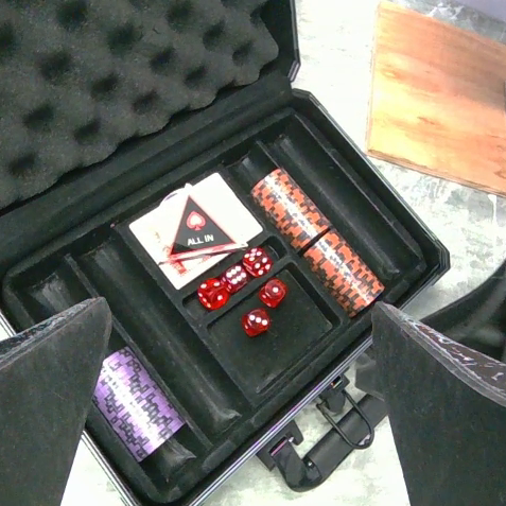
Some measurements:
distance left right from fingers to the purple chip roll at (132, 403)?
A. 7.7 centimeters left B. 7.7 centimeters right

A. 7.7 centimeters left

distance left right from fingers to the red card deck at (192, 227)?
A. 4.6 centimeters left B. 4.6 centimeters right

A. 4.6 centimeters left

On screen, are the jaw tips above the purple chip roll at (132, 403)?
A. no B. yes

B. yes

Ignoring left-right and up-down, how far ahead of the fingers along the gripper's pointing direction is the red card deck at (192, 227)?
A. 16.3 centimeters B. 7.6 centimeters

A. 16.3 centimeters

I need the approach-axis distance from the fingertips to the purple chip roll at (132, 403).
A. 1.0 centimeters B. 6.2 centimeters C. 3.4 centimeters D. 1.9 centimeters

C. 3.4 centimeters

